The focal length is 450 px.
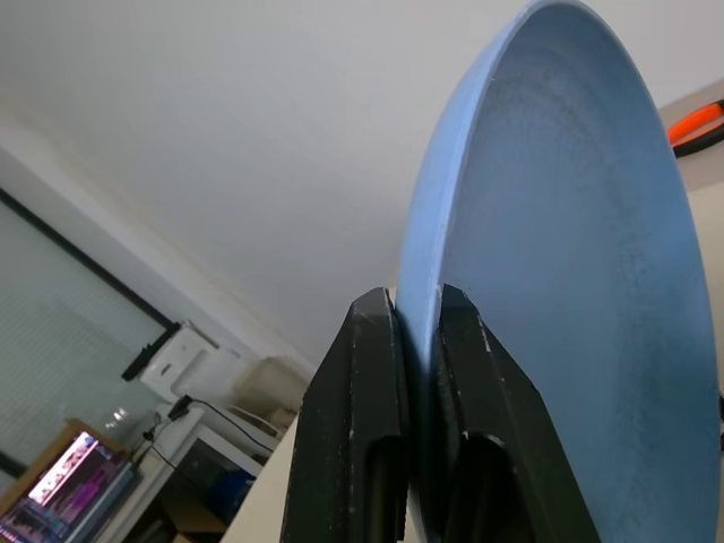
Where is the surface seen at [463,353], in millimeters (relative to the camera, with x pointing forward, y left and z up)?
(68, -16, -13)

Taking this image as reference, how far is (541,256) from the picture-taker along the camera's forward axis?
152 mm

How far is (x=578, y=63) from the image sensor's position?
0.492 ft

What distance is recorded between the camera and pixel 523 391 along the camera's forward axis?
0.065 m

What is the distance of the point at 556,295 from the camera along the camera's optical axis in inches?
6.31

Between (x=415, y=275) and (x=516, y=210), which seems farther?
(x=516, y=210)

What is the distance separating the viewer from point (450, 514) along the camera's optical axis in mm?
63

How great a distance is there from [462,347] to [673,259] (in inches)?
7.17

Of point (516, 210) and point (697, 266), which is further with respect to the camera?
point (697, 266)

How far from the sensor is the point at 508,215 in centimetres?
13.8

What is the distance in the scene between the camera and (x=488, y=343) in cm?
7.0

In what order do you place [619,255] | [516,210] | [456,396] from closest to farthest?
[456,396] < [516,210] < [619,255]

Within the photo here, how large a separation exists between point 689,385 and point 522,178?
0.123m

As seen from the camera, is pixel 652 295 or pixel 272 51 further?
pixel 272 51

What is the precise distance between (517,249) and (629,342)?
0.093m

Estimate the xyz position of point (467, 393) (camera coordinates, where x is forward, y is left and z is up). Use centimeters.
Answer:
(6.3, -1.6, -1.7)

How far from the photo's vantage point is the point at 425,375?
71 mm

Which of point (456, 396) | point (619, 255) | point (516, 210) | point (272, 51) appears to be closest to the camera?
point (456, 396)

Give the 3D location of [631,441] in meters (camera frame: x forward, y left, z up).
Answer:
(0.175, -0.109, -0.068)

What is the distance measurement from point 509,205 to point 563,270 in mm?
44

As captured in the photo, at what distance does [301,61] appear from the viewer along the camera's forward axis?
784 mm

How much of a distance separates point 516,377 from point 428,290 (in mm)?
19
